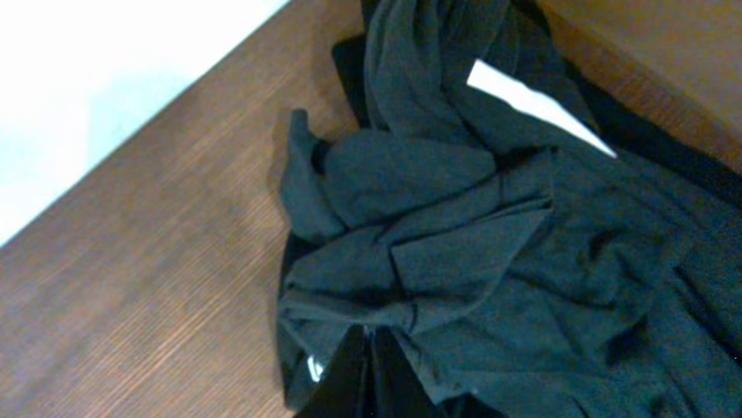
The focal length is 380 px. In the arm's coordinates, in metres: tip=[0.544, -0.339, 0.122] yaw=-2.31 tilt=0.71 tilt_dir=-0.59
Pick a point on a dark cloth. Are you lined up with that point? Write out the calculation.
Dark cloth: pixel (539, 256)
Spot straight below the gripper: (397, 328)
Error right in the picture ~ 0.074 m
Error up in the picture ~ 0.036 m
Picture right, in the arm's axes = (cos(yaw), sin(yaw)) = (cos(-2.31), sin(-2.31)) = (-0.674, -0.739)
Picture up, in the arm's axes = (-sin(yaw), cos(yaw)) = (0.739, -0.674)
Move = error right * picture right + error up * picture up = 0.074 * (-0.674, -0.739) + 0.036 * (0.739, -0.674) = (-0.023, -0.079) m
Target = tip + move = (0.544, -0.339) + (-0.023, -0.079) = (0.521, -0.418) m
Length of the move = sqrt((-0.023)**2 + (-0.079)**2) = 0.082 m
Lined up (within 0.02 m)? 0.082 >= 0.02, so no
